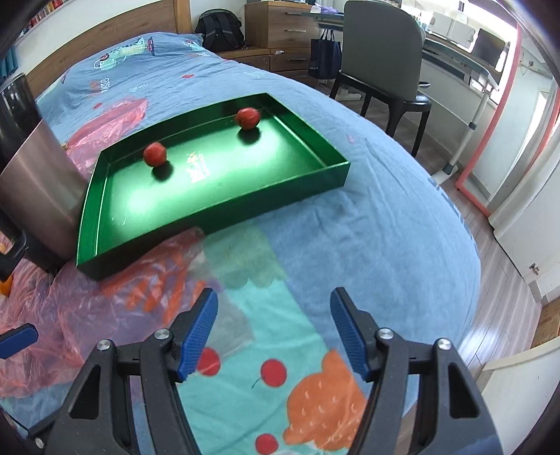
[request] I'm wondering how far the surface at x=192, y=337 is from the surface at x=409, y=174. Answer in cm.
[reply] 28.9 centimeters
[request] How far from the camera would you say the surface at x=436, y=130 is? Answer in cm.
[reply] 102.7 centimeters
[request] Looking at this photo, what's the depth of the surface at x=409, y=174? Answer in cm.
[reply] 23.3 centimeters
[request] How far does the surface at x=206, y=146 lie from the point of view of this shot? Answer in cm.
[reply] 27.0 centimeters
